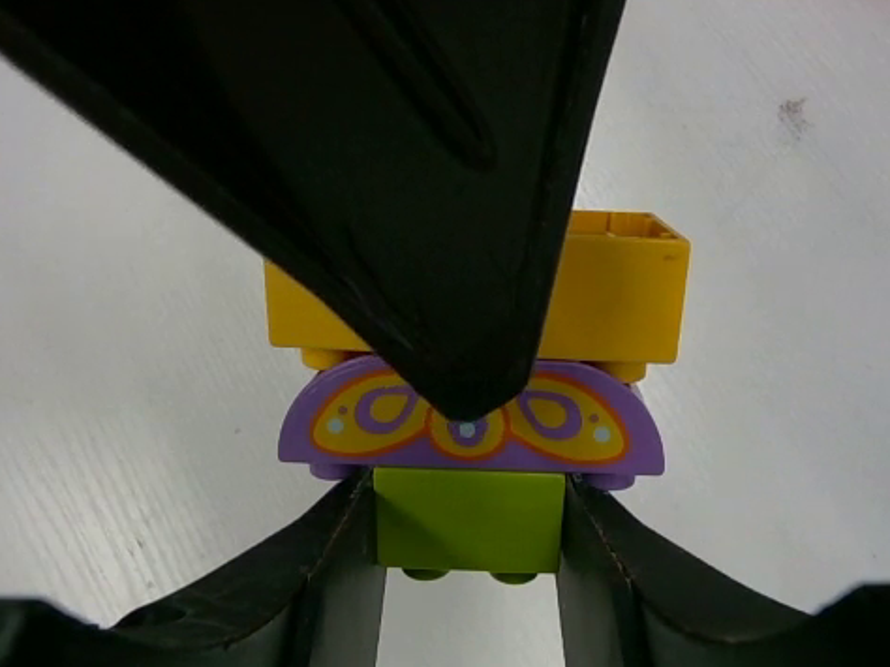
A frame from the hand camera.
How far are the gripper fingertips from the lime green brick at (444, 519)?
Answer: approx. 1.0 inches
